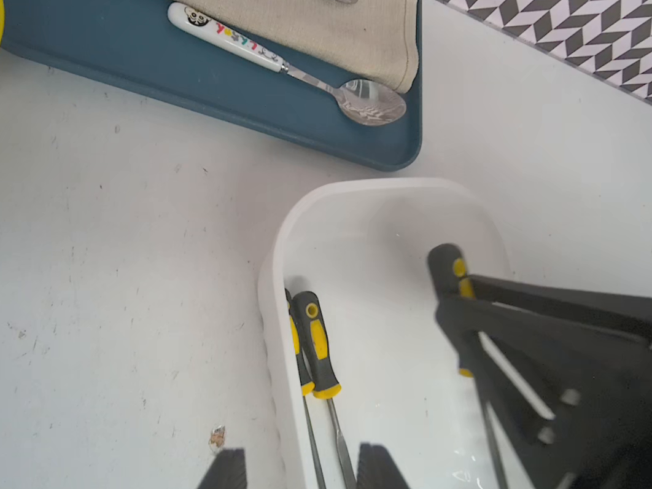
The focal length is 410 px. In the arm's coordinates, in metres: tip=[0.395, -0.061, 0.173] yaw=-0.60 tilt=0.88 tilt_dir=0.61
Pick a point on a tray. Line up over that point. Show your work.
Tray: at (72, 19)
Where the gripper would land: (163, 402)
Gap right in the image ≈ -0.078 m
Gap up in the image ≈ 0.225 m
Image right, in the arm's axes = (cos(yaw), sin(yaw)) = (cos(-0.60), sin(-0.60)) = (0.825, -0.565)
Image up, in the arm's axes = (-sin(yaw), cos(yaw)) = (0.565, 0.825)
Move = gap right × image right + gap up × image up = -0.078 × (0.825, -0.565) + 0.225 × (0.565, 0.825) = (0.063, 0.230) m
Target = tip + move = (0.395, -0.061) + (0.063, 0.230) = (0.458, 0.169) m
Length of the move = √(0.063² + 0.230²) = 0.238 m
Already lined up (within 0.02 m)? 0.238 ≥ 0.02, so no
